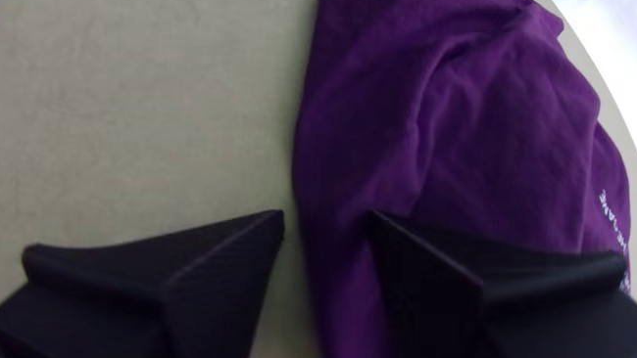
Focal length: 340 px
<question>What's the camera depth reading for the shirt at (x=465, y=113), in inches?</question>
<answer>5.0</answer>
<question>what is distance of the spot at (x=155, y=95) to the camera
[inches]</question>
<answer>5.0</answer>
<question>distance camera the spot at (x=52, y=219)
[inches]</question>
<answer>3.8</answer>
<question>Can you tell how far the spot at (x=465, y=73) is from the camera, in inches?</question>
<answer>5.1</answer>
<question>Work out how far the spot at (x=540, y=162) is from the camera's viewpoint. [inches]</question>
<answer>4.4</answer>
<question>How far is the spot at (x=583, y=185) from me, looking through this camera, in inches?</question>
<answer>4.1</answer>
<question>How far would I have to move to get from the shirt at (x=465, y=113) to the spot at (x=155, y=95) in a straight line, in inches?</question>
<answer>5.1</answer>
